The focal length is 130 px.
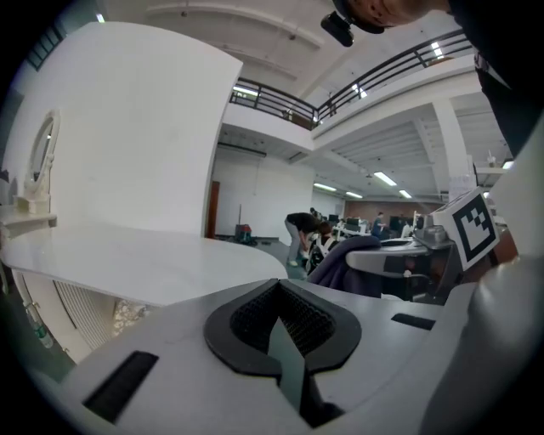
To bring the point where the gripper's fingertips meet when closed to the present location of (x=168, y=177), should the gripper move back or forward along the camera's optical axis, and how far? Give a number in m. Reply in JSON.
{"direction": "forward", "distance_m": 0.444}

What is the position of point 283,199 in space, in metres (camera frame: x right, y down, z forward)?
(0.247, -0.477, 3.670)

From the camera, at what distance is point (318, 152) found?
249.7 cm

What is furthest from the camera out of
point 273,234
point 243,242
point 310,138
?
point 273,234

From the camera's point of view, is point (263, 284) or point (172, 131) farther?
point (172, 131)

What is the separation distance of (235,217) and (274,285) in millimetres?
3405

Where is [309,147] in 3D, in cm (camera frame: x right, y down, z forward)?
(71.7, -140.9, 242.0)

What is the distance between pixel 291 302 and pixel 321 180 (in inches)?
194.51

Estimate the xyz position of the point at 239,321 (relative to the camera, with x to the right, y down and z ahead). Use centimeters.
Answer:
(-2.0, 5.9, 5.8)

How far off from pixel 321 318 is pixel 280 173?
3704 millimetres

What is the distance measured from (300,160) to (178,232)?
316.2 cm

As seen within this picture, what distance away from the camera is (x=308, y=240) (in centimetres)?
216.7

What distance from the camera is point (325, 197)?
17.196 ft

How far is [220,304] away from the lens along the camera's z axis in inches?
2.46

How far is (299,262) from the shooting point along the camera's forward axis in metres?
2.283

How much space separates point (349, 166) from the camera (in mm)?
3022

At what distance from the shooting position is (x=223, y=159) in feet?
9.955

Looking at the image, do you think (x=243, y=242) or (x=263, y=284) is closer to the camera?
(x=263, y=284)

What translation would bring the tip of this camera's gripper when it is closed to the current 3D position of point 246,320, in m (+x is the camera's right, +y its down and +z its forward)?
(-0.025, 0.010, -0.046)

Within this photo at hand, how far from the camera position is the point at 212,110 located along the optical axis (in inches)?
23.51

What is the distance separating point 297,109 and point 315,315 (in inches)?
122.78

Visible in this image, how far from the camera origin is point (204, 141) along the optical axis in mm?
608

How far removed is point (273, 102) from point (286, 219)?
229.8 centimetres

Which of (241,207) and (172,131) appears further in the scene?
(241,207)

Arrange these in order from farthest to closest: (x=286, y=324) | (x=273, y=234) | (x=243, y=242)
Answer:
(x=273, y=234), (x=243, y=242), (x=286, y=324)

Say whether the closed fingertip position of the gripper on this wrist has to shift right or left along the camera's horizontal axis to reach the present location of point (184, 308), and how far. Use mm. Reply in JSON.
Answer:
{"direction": "left", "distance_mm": 58}

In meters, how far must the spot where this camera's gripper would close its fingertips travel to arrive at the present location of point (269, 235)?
3.608
